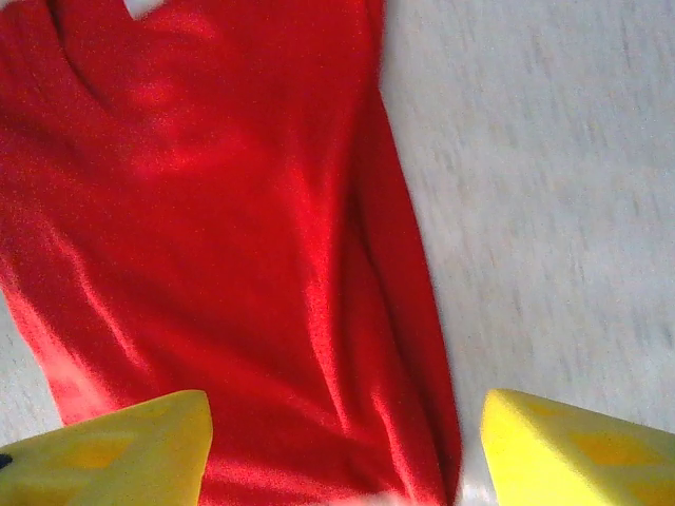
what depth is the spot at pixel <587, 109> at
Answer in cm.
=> Somewhere near 16.8 centimeters.
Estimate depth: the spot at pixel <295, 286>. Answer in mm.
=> Depth: 185 millimeters.
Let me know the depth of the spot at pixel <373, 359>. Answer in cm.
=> Its depth is about 17.7 centimeters.
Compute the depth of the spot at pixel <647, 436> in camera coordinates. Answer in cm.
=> Estimated at 6.7 centimeters.
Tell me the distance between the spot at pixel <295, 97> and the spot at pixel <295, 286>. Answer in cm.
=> Around 8.5 centimeters, point to point.
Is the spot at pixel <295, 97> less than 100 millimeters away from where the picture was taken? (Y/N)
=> N
